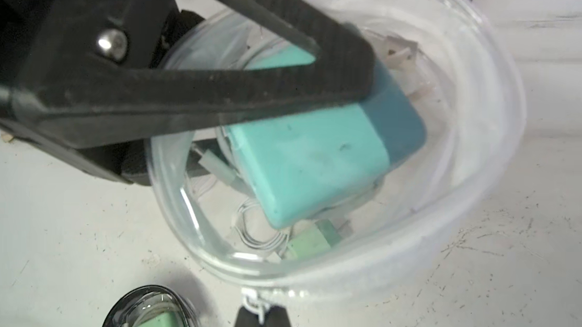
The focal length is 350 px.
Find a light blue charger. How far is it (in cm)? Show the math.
Position in the image: (315, 158)
Opposite edges: (246, 181), (413, 108)
Apparent size = √((413 − 246)² + (181 − 108)²) = 182 px
Physical size ≈ 4.8 cm
Depth = focal length × physical size / apparent size = 350 × 4.8 / 182 = 9.2 cm
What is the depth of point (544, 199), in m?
0.327
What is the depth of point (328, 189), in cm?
8.6
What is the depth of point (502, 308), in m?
0.291
